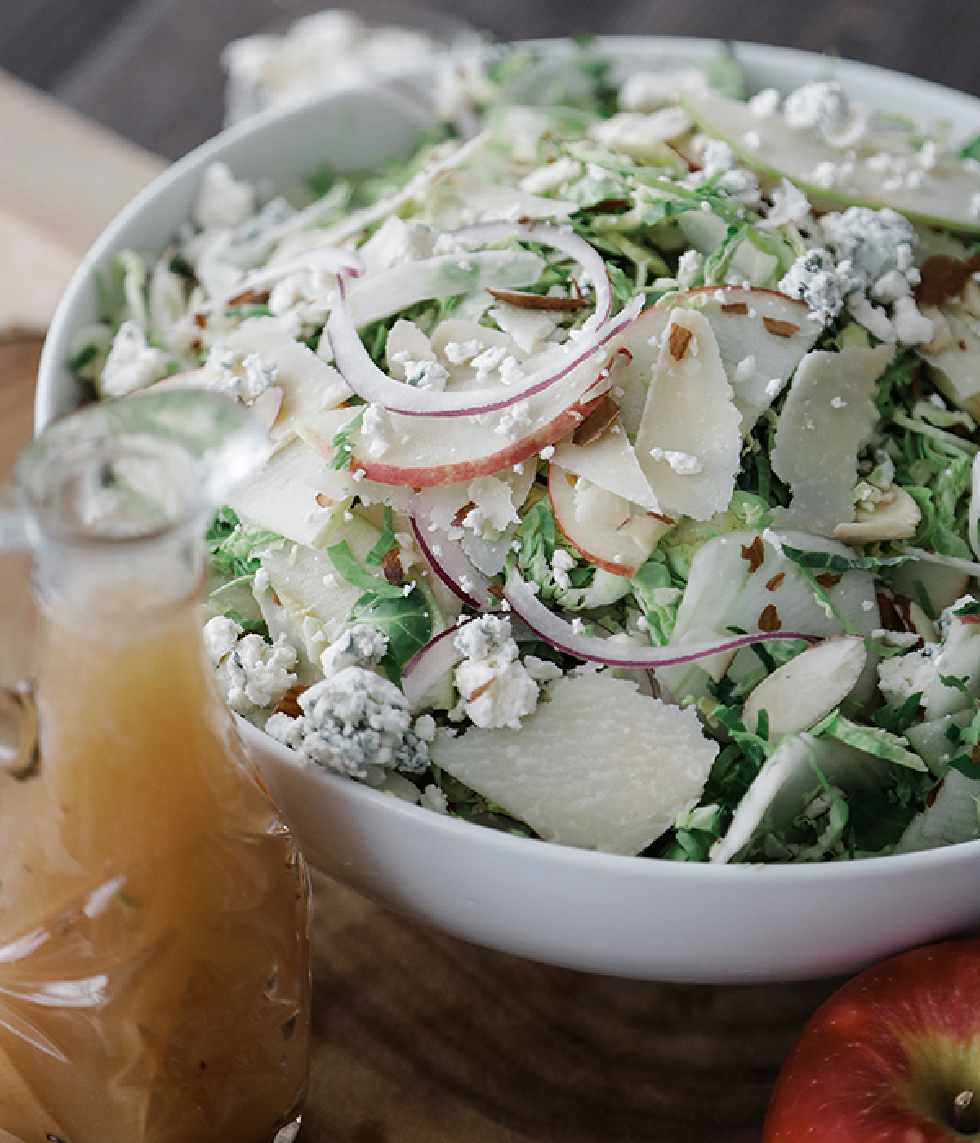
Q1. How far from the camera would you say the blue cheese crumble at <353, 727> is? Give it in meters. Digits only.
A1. 0.311

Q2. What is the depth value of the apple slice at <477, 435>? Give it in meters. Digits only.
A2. 0.333

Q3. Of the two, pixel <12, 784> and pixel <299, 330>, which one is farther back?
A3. pixel <299, 330>

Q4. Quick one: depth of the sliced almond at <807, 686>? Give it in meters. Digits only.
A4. 0.326

